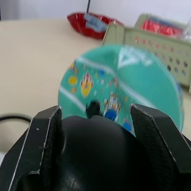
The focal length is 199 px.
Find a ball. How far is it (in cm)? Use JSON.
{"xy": [122, 88], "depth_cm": 23.9}
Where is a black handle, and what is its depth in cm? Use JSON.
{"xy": [91, 167], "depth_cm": 6.4}
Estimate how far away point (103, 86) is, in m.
0.267
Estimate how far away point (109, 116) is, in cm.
25.3
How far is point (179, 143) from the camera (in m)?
0.061
